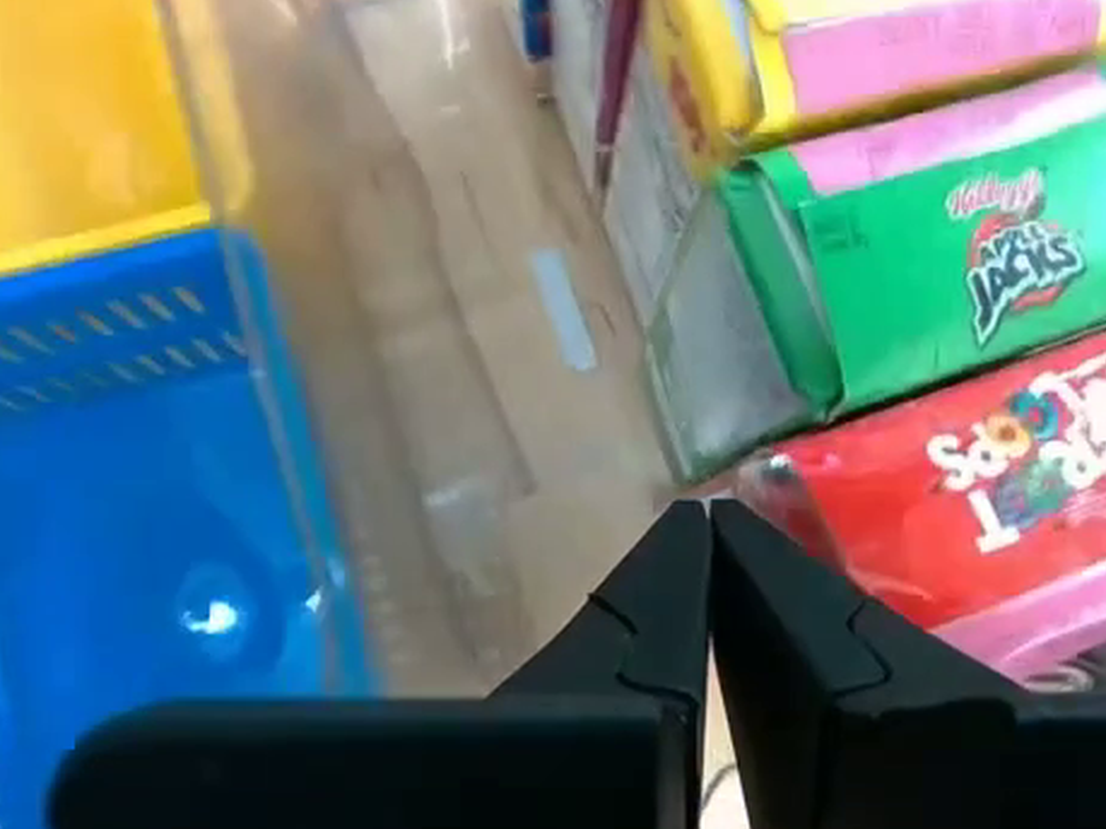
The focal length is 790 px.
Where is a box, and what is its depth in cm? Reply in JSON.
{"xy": [1003, 232], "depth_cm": 11.3}
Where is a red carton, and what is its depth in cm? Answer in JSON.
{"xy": [1025, 507], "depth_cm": 10.7}
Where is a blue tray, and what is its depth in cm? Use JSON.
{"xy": [114, 577], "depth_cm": 20.5}
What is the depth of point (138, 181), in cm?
22.5
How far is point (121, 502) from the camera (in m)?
0.209
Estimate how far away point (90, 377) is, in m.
0.199
